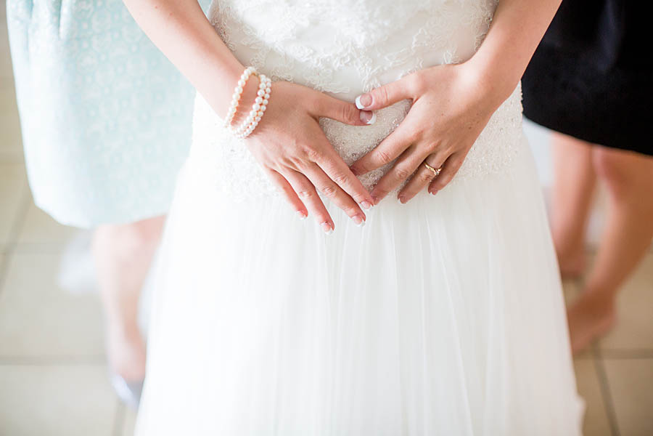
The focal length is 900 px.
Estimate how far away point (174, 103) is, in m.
1.128
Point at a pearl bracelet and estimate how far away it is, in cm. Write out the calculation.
Pixel: (255, 108)
Edge pixels: (241, 138), (269, 78)
Apparent size = √((269 - 241)² + (138 - 78)²) = 66 px
Real size ≈ 6.3 cm
Depth = focal length × real size / apparent size = 900 × 6.3 / 66 = 85.9 cm
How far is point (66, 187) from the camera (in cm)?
113.6
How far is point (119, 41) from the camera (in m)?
1.059
